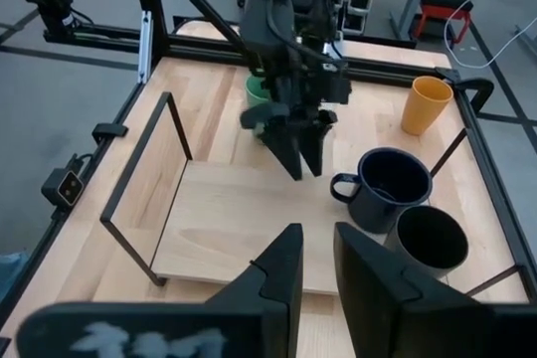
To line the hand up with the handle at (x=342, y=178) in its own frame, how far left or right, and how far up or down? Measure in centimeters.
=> 6.9 right, 10.1 down
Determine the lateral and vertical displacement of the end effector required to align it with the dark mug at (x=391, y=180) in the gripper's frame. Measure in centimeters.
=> 15.3 right, 12.0 down
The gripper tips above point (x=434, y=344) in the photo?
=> yes
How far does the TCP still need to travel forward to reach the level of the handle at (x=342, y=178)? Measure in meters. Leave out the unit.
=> 0.331
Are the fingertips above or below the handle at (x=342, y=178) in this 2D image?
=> below
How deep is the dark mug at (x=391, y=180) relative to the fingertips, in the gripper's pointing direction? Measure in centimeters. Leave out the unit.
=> 37.2
